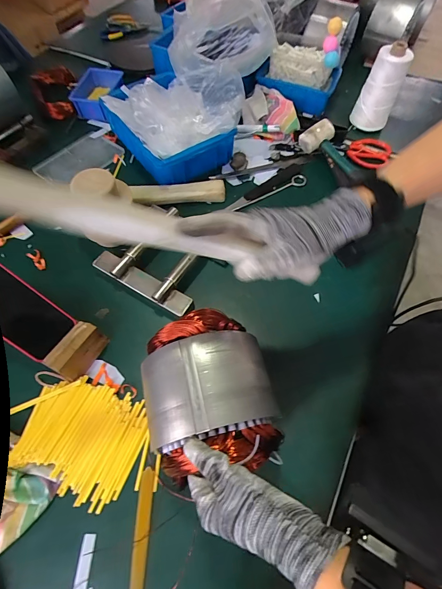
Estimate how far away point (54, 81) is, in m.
0.784
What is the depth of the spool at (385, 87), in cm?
75.2
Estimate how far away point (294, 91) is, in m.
0.762
